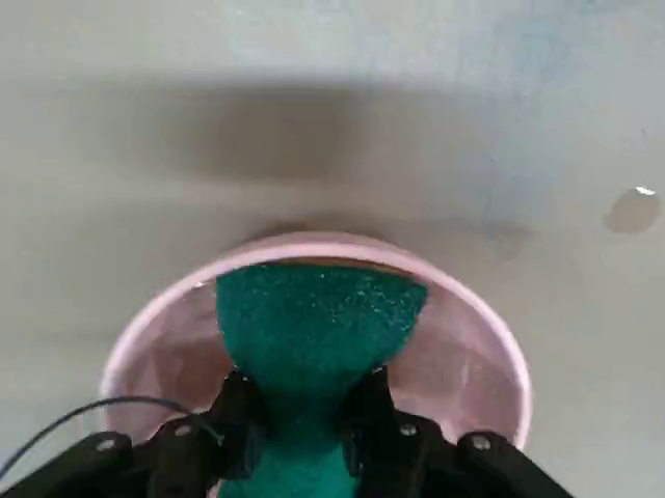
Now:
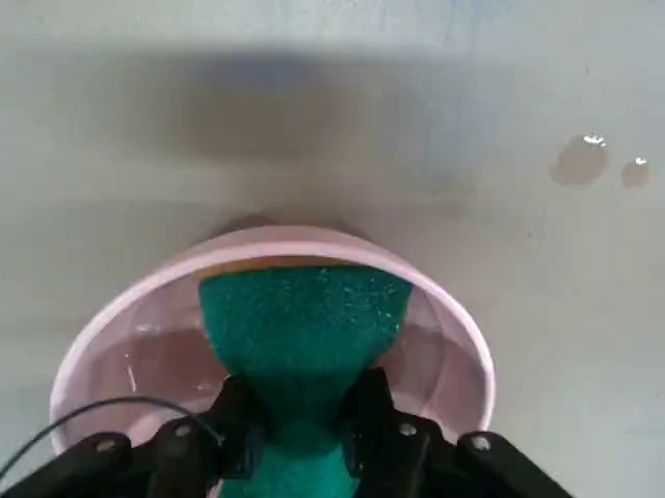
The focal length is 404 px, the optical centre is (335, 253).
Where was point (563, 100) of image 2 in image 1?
[618, 154]
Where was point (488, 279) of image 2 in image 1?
[537, 318]
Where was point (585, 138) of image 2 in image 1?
[638, 189]
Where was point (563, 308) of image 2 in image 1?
[608, 349]
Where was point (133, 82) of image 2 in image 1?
[227, 128]
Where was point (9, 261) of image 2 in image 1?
[97, 282]
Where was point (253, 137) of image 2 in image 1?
[328, 179]
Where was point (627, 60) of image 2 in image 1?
out of view
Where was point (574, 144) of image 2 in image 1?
[626, 195]
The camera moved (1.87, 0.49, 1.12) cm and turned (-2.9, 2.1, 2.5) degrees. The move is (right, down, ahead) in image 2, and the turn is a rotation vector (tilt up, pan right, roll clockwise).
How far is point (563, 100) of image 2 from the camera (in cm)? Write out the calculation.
Match in image 1: (618, 154)
Lens distortion: small
With the camera's turn undone = (618, 154) rotated by (2.9, -2.1, -2.5) degrees = (595, 123)
Parallax in x = 595 - 563 = 32 px
Pixels from centre = 595 - 335 = 260 px
Depth = (focal length × move right - pixels from centre × move ahead) / parallax = (404 × 1.87 - 260 × 1.12) / 32 = (755.48 - 291.2) / 32 = 464.28 / 32 = 14.5 cm
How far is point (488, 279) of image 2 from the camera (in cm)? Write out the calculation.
Match in image 1: (537, 318)
Lens distortion: small
With the camera's turn undone = (537, 318) rotated by (2.9, -2.1, -2.5) degrees = (520, 288)
Parallax in x = 520 - 488 = 32 px
Pixels from centre = 520 - 335 = 185 px
Depth = (focal length × move right - pixels from centre × move ahead) / parallax = (404 × 1.87 - 185 × 1.12) / 32 = (755.48 - 207.2) / 32 = 548.28 / 32 = 17.1 cm
